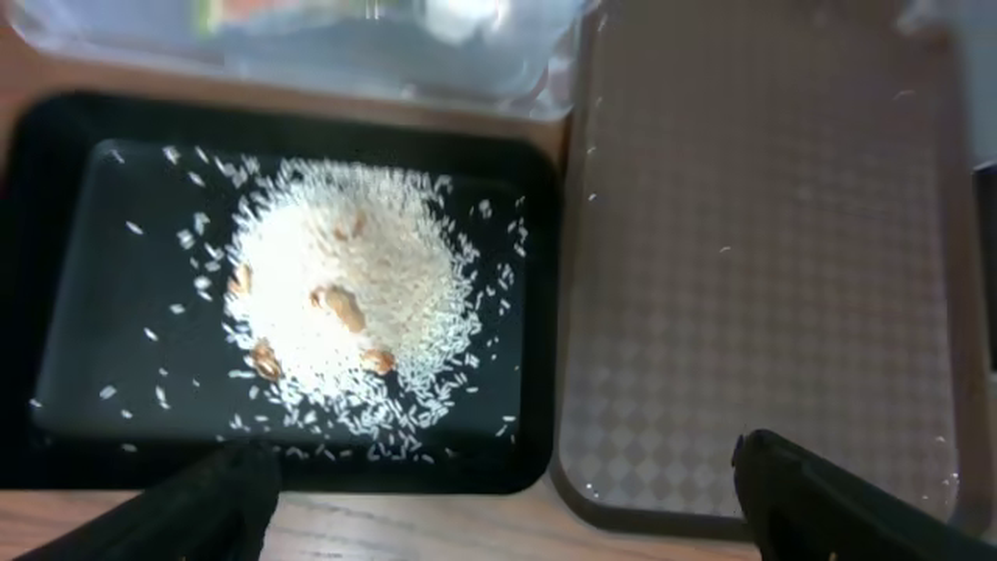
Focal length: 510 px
The brown tray seen at (773, 295) — how far ahead of the fingertips along the approach axis?
A) 22.3 cm
B) 12.4 cm
A) 22.3 cm
Do you know how far the fingertips are from the black tray seen at (91, 176)?
A) 63.5 cm
B) 14.4 cm
C) 6.8 cm
D) 30.2 cm
D) 30.2 cm
Looking at this frame, should the TCP go left to align with the brown tray seen at (773, 295)?
A) Yes
B) No
B) No
